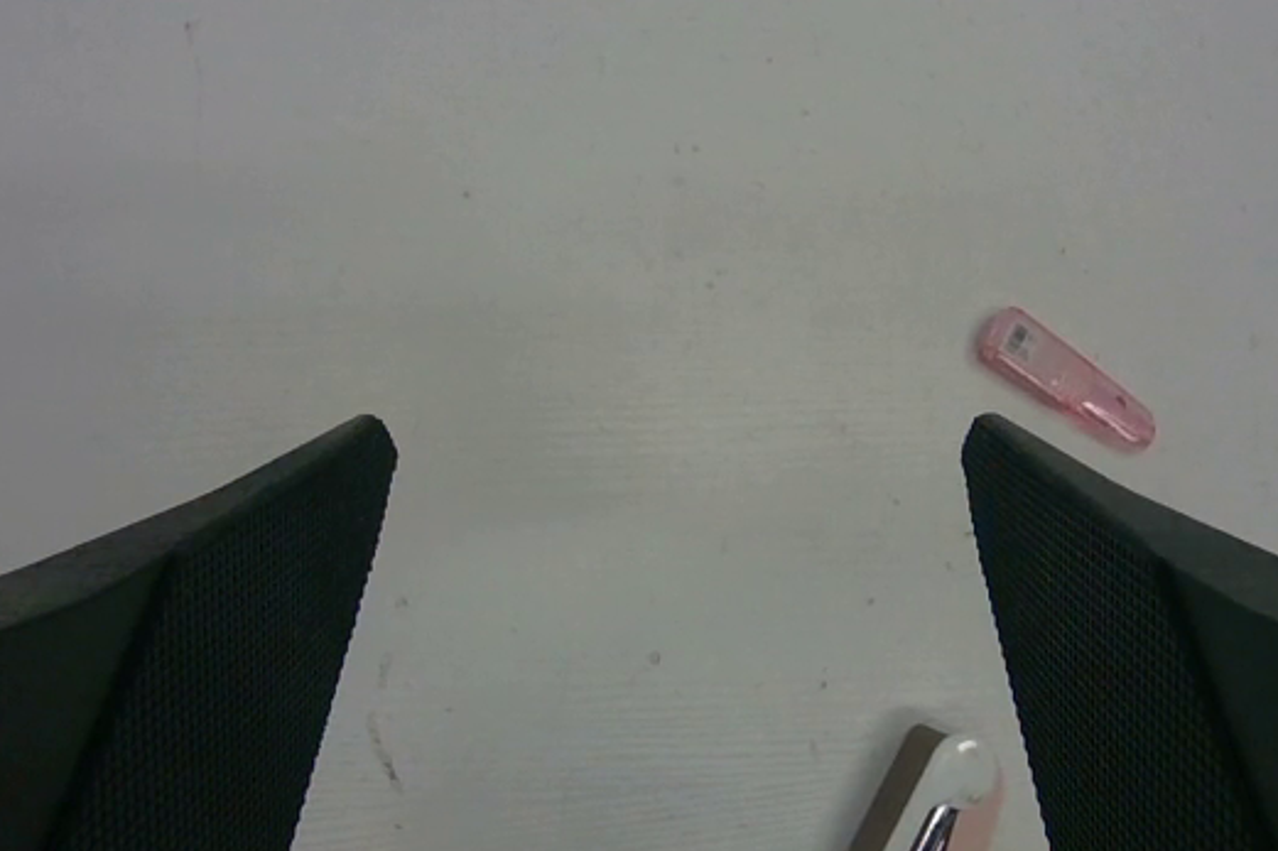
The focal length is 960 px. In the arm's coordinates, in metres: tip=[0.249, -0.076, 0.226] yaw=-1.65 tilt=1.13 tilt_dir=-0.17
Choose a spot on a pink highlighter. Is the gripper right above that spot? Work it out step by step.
Pink highlighter: pixel (1016, 347)
Spot straight below the gripper: (572, 551)
Gap right in the picture: about 0.177 m
Gap up in the picture: about 0.083 m
Picture right, in the arm's axes = (cos(yaw), sin(yaw)) = (cos(-1.65), sin(-1.65)) = (-0.079, -0.997)
Picture up, in the arm's axes = (-sin(yaw), cos(yaw)) = (0.997, -0.079)
Move = gap right * picture right + gap up * picture up = 0.177 * (-0.079, -0.997) + 0.083 * (0.997, -0.079) = (0.069, -0.183) m
New position = tip + move = (0.249, -0.076) + (0.069, -0.183) = (0.318, -0.259) m
Distance to move = sqrt(0.069^2 + (-0.183)^2) = 0.196 m
Lined up (within 0.02 m)? 0.196 >= 0.02, so no
